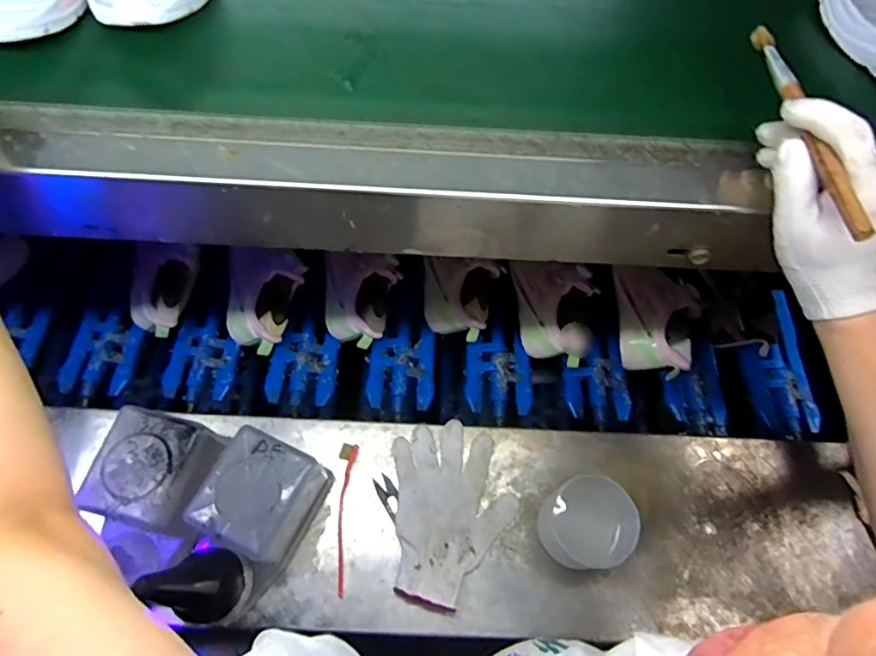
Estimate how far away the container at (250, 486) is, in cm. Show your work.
Edge pixels: (292, 446), (227, 547)
Actual size ≈ 13.3 cm
Size in pixels = √((292 - 227)² + (547 - 446)²) = 120 px
Focal length ≈ 510 px
Distance = focal length × actual size / size in pixels = 510 × 13.3 / 120 = 56.5 cm
